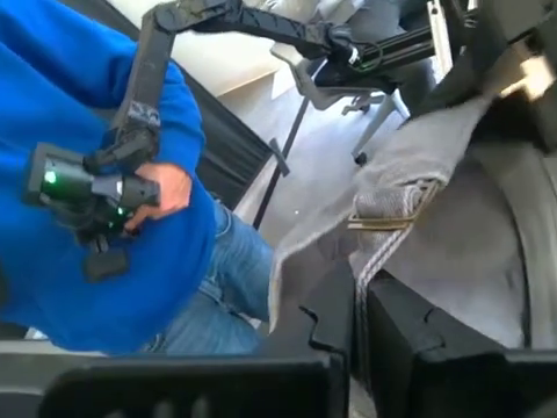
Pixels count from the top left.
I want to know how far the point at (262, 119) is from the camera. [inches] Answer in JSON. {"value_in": 127.2}
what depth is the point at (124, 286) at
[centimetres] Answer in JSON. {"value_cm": 68.9}
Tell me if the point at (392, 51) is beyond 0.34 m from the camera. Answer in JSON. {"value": true}
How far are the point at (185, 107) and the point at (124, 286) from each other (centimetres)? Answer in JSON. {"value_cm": 33.1}
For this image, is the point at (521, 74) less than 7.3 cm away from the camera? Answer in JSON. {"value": false}
